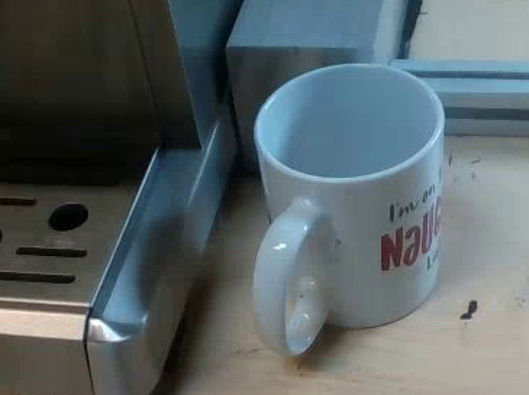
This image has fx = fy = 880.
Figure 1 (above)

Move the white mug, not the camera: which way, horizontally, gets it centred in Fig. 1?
left
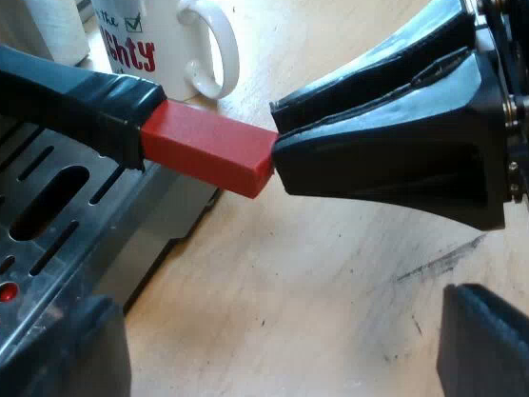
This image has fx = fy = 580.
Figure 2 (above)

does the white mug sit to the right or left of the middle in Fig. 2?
left
